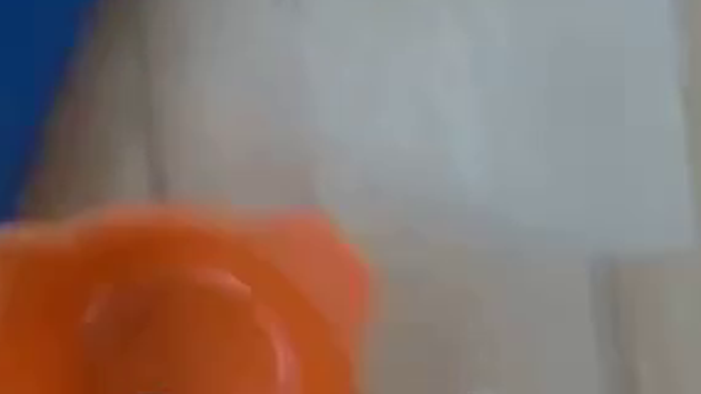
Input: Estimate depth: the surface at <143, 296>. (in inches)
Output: 5.6 inches.
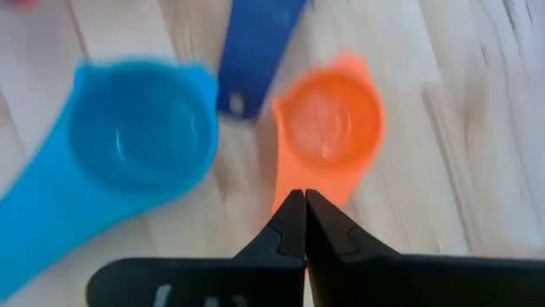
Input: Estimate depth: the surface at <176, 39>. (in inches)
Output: 6.5 inches.
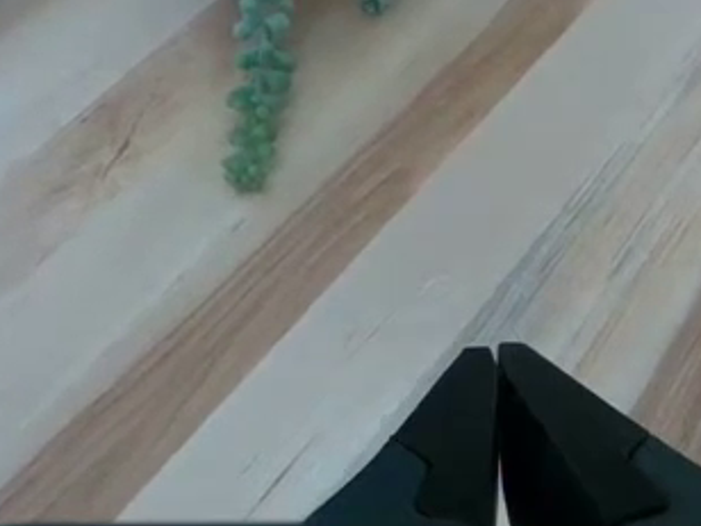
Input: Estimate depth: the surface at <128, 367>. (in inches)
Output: 9.5 inches.
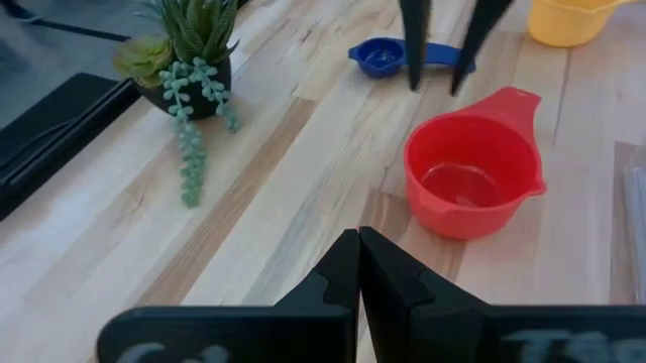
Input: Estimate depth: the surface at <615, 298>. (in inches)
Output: 8.0 inches.
